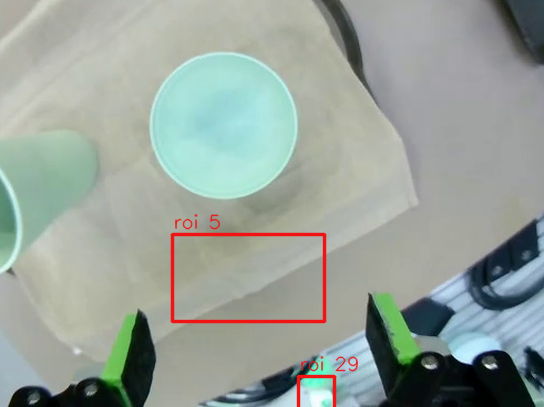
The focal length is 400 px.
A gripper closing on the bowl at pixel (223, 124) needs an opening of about 11.4 cm.
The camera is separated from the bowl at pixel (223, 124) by 33.8 cm.
